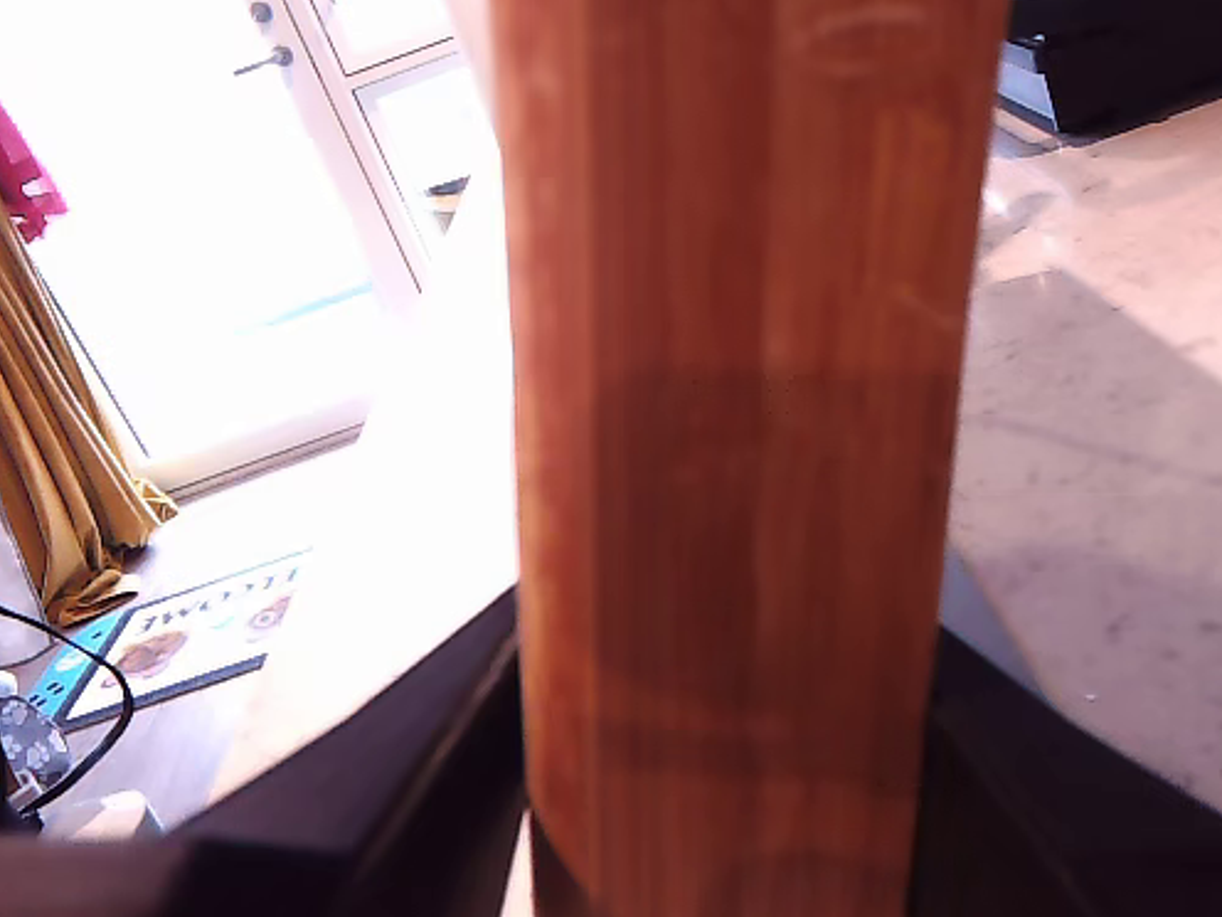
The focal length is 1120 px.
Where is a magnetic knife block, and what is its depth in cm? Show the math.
Pixel: (740, 353)
Opposite edges: (516, 374), (959, 374)
Size in pixels = 959 - 516 = 443 px
Physical size ≈ 3.6 cm
Depth = focal length · physical size / size in pixels = 1120 · 3.6 / 443 = 9.1 cm
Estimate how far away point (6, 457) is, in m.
2.470
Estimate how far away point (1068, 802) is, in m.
0.083
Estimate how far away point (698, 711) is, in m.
0.101
